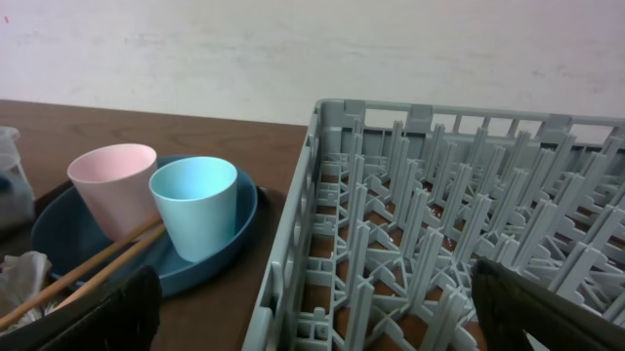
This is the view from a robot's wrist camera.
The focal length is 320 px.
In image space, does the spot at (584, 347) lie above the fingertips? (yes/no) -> No
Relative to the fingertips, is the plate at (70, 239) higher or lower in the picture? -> Higher
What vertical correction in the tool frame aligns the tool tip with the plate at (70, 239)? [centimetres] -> 11.5 down
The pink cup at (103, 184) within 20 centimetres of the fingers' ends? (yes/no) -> No
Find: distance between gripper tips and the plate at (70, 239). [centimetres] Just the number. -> 31.7
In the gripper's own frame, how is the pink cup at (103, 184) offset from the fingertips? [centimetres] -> 18.1 to the left, 5.1 down and 17.3 forward
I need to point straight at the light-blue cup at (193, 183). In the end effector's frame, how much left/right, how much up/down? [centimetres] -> 11.6 to the left and 6.8 down
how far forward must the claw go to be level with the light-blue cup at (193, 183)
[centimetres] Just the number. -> 20.9
